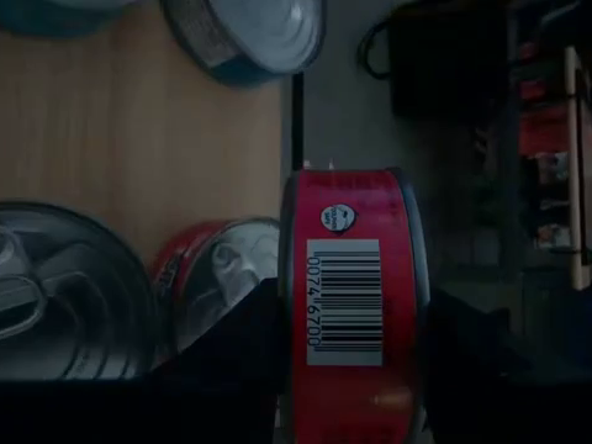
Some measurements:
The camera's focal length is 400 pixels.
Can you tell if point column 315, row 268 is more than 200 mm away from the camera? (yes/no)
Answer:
No
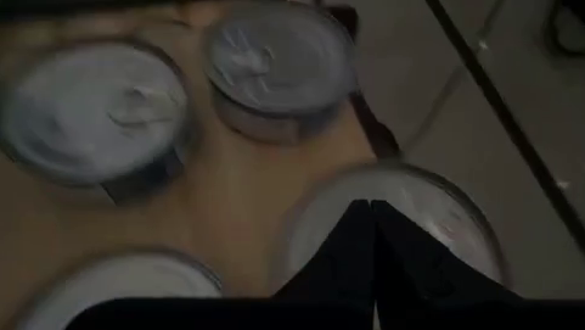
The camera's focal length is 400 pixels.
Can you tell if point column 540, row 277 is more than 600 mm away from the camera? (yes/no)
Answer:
Yes
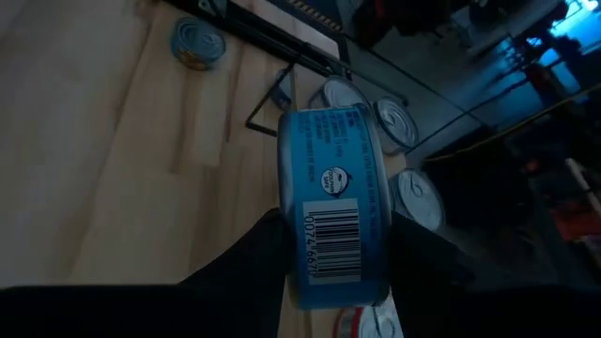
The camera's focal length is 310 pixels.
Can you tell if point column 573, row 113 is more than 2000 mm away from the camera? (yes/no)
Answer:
Yes
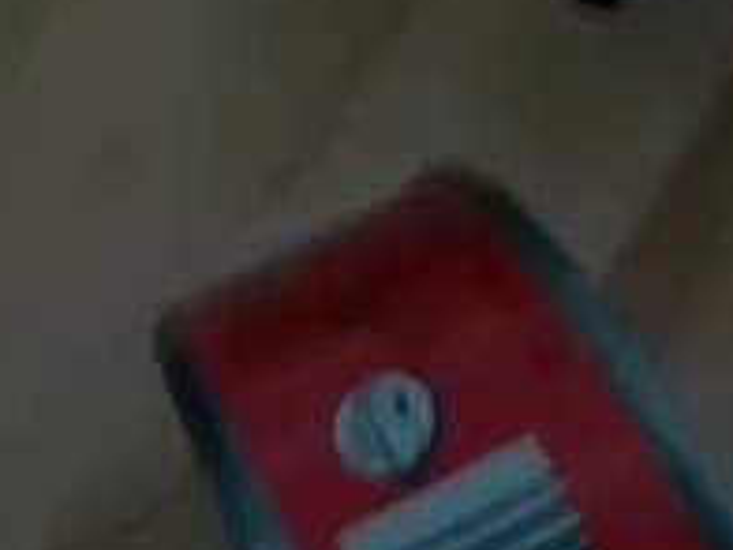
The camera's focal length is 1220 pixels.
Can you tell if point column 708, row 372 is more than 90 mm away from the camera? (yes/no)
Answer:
Yes
